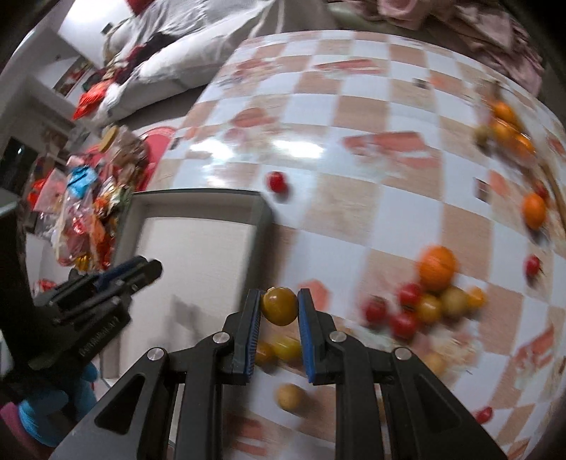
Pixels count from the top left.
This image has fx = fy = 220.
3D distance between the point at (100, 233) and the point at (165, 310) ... 455 millimeters.
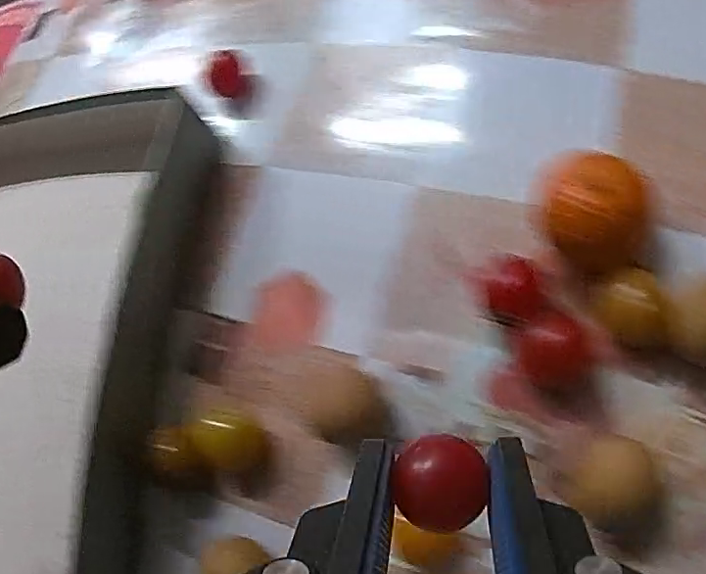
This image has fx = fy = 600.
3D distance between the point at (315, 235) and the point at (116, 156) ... 121 millimeters.
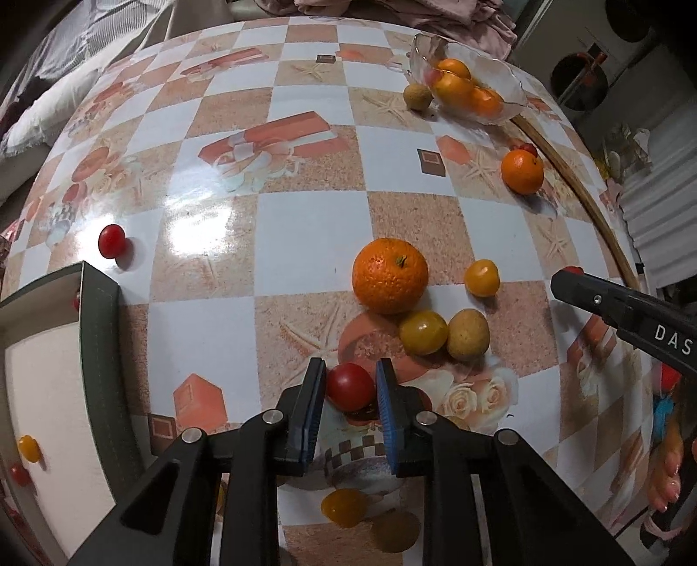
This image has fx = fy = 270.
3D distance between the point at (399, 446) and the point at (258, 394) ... 79 millimeters.
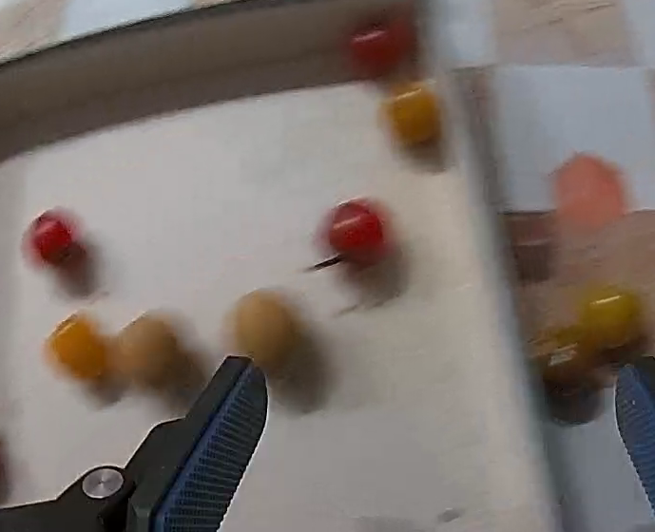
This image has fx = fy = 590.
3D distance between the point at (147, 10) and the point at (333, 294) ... 159 millimeters.
